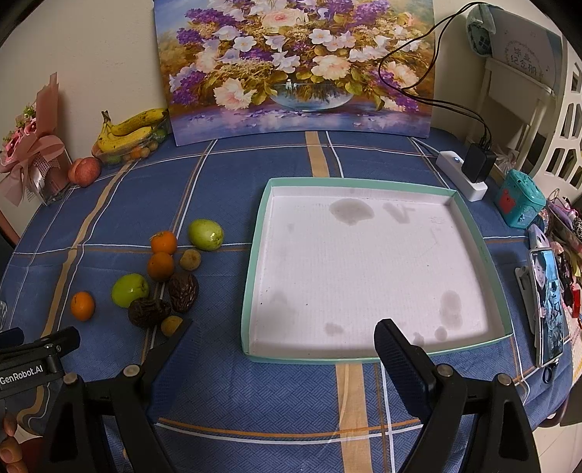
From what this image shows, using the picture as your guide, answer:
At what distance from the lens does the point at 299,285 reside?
241 mm

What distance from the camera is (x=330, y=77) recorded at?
389 millimetres

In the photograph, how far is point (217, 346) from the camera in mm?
203

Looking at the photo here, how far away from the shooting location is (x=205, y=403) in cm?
16.5

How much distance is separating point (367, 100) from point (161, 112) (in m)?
0.44

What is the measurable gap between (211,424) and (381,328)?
17.4cm

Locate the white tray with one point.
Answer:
[478, 240]

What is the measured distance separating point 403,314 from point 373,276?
0.174 feet

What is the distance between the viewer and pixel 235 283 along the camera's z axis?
9.73 inches

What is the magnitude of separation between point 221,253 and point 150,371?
0.711 ft

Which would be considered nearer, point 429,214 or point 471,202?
point 429,214

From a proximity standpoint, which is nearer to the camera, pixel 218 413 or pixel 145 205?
pixel 218 413

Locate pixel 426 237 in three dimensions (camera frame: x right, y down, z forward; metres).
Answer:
(0.176, -0.002, 0.274)

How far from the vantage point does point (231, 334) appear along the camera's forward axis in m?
0.21

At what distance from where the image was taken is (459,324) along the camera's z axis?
0.20 meters

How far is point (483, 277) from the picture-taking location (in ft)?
0.74

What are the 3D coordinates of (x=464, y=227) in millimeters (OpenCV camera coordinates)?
(248, -19, 273)

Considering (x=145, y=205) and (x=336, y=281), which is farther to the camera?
(x=145, y=205)
